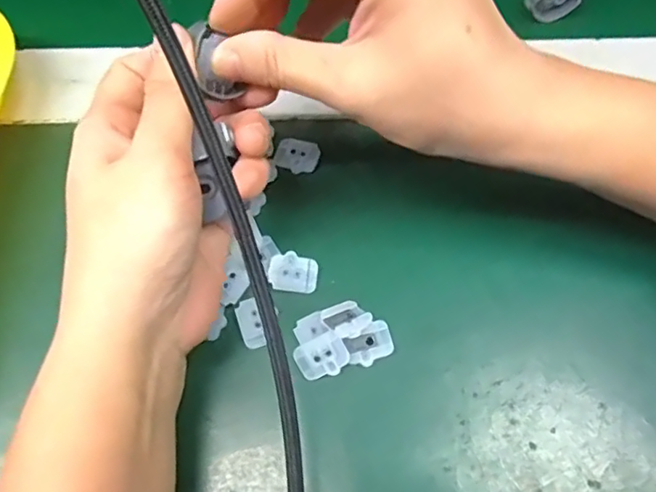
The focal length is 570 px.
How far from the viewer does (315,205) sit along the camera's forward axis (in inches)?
10.82

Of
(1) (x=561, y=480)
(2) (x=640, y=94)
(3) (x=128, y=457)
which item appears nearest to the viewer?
(3) (x=128, y=457)

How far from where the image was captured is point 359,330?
0.795 ft

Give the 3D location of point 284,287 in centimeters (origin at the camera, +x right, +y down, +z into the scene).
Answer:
(-1.9, 1.9, 25.5)

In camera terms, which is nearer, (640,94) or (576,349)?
(640,94)

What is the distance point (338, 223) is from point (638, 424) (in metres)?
0.15

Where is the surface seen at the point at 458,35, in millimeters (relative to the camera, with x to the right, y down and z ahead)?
(41, -66, 180)

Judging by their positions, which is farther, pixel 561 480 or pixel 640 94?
pixel 561 480

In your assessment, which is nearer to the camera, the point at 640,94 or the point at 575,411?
the point at 640,94

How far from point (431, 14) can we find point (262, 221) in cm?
12.8

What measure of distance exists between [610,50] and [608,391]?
0.604 ft

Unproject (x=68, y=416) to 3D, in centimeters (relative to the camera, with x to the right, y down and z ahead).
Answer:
(-8.1, 5.3, 17.9)

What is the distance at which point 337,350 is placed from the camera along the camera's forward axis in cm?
23.9

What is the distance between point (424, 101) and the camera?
18.8 centimetres

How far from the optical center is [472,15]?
181 millimetres

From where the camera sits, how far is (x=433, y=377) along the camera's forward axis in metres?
0.25

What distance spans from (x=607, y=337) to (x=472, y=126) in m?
0.12

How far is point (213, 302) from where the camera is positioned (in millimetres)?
220

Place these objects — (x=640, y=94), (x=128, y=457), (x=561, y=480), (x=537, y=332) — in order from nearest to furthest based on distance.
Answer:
1. (x=128, y=457)
2. (x=640, y=94)
3. (x=561, y=480)
4. (x=537, y=332)

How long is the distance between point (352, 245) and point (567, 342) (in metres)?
0.10

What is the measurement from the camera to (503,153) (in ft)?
0.66

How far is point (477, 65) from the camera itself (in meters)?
0.18

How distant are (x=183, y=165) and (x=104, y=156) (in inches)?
1.20
